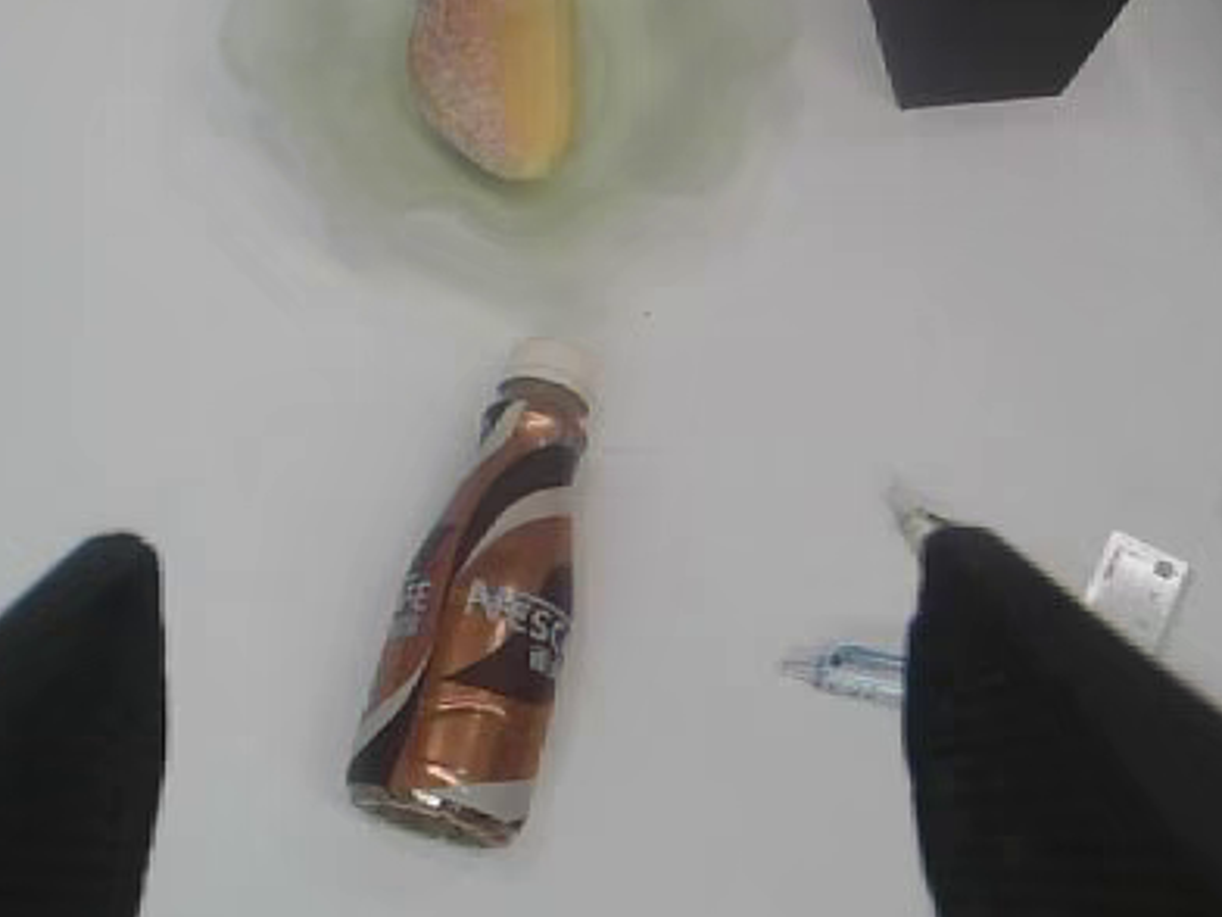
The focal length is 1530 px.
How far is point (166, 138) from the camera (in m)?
0.61
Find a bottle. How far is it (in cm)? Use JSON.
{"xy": [459, 706], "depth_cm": 46.3}
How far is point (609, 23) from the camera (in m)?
0.65
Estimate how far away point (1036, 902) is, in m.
0.10
